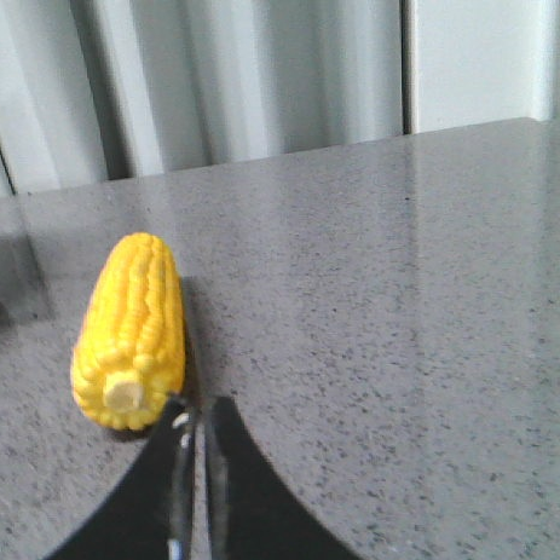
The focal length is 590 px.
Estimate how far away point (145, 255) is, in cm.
32.4
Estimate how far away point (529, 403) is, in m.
0.236
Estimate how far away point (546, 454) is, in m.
0.210
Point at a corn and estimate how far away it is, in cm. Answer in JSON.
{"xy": [128, 351], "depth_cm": 24.0}
